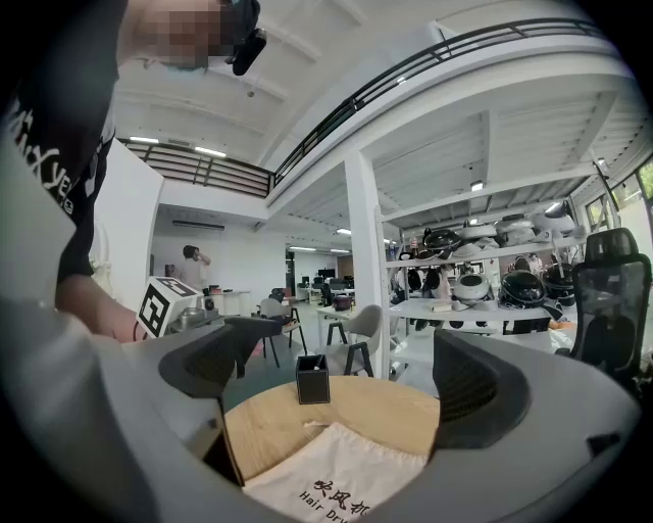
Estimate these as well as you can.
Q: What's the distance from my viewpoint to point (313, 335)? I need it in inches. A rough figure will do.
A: 118 inches
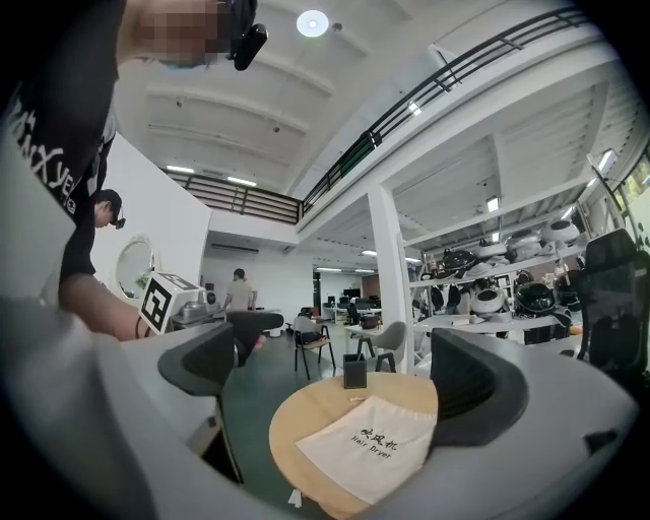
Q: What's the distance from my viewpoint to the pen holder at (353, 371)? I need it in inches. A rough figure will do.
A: 20 inches
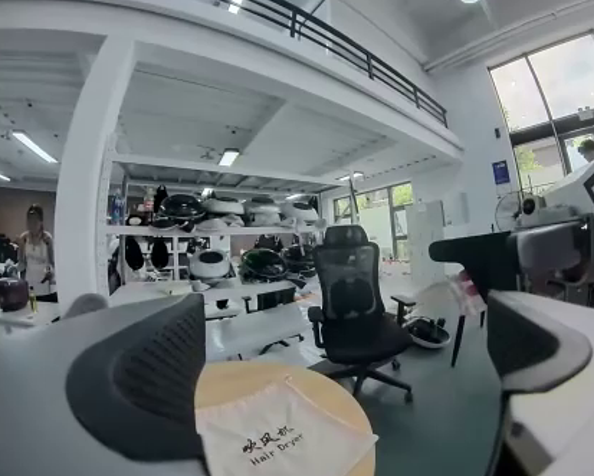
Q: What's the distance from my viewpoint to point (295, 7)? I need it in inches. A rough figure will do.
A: 67 inches
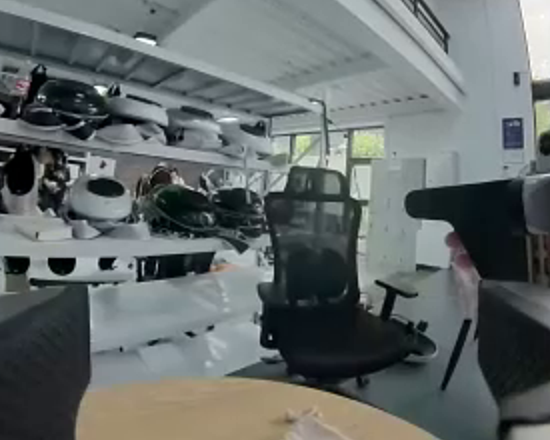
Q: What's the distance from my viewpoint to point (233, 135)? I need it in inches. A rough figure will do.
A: 64 inches
